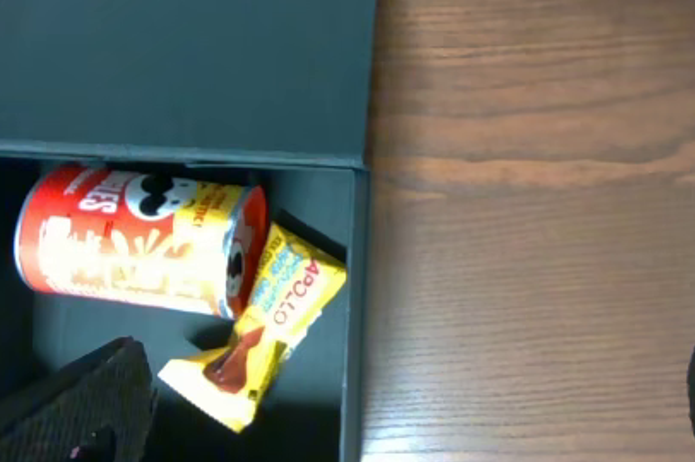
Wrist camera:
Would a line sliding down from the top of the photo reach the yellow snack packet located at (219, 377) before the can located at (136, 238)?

No.

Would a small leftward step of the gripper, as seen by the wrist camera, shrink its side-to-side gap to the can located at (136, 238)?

Yes.

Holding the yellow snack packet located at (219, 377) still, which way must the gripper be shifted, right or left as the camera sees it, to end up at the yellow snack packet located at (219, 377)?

Left.

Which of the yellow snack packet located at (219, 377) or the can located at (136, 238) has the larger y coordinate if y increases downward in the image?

The yellow snack packet.

